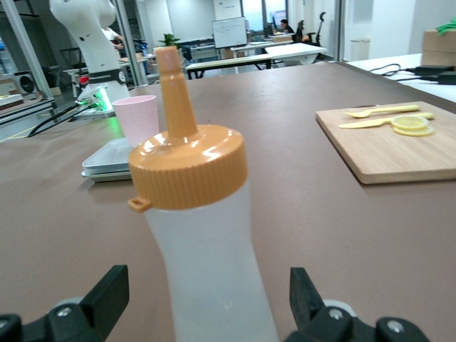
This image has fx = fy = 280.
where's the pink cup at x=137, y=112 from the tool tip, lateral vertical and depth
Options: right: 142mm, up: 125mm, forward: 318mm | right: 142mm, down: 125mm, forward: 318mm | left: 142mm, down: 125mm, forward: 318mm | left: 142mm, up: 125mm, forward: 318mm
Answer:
left: 142mm, up: 125mm, forward: 318mm
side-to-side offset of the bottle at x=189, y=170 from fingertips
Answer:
Left: 4mm.
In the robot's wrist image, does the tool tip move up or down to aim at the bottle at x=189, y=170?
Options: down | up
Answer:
up
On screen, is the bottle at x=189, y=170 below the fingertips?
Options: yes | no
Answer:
no
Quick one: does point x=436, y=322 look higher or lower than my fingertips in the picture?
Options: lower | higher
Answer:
lower
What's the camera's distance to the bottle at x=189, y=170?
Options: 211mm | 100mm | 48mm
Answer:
100mm
